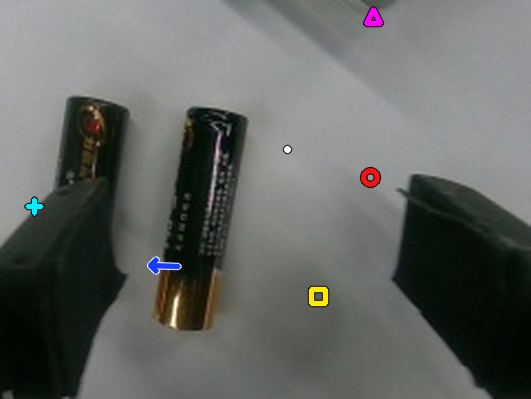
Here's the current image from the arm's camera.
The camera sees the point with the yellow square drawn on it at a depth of 117 mm.
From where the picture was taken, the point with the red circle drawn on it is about 117 mm away.
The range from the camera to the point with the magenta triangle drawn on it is 116 mm.
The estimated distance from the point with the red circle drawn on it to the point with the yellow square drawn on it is 31 mm.
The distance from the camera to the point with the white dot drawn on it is 115 mm.
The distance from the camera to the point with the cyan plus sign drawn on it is 111 mm.
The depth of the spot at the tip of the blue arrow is 114 mm.
